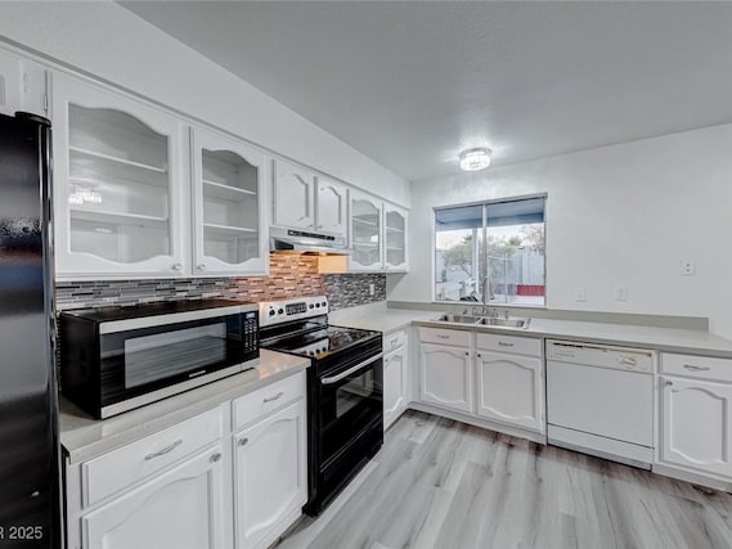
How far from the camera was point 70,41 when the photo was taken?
3.67 feet

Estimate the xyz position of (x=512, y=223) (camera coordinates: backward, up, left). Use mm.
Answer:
(-3004, 509, -1466)

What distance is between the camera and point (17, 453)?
76 cm

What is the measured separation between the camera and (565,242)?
267 centimetres

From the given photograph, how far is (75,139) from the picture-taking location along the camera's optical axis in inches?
47.1

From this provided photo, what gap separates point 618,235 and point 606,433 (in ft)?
4.99

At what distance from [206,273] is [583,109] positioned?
7.85 feet

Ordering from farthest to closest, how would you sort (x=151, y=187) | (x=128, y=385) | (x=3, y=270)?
(x=151, y=187) > (x=128, y=385) > (x=3, y=270)

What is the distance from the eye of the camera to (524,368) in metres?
2.32

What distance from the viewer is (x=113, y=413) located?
1.07m

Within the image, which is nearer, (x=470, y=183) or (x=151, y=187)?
(x=151, y=187)

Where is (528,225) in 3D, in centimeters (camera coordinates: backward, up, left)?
(-292, 47, -158)

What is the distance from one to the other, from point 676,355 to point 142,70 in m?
3.15

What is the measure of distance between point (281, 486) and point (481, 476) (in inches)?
50.7

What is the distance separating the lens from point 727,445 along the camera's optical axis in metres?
1.69

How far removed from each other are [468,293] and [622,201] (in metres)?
1.52

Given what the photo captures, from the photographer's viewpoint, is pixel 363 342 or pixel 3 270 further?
pixel 363 342

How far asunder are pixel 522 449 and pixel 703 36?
256 cm

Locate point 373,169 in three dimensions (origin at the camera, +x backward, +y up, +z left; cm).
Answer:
(-283, 96, -8)

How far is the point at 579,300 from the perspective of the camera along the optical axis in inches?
102

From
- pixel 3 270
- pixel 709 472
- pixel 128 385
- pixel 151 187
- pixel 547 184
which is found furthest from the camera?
pixel 547 184

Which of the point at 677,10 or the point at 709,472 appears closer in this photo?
the point at 677,10

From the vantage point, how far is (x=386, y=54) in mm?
1444
